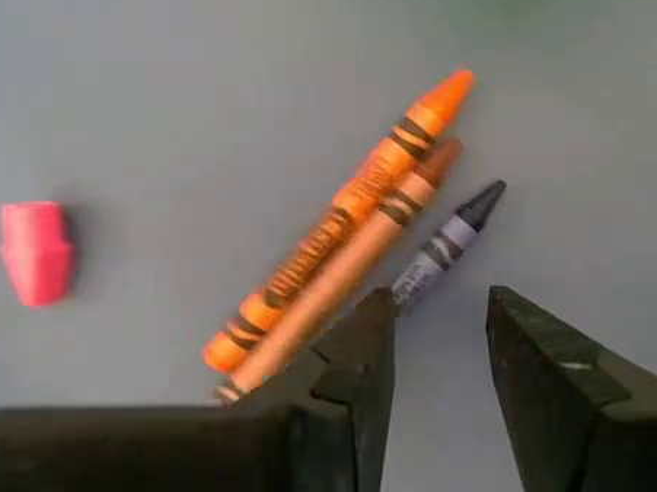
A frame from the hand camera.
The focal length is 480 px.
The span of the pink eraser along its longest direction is 26 mm.
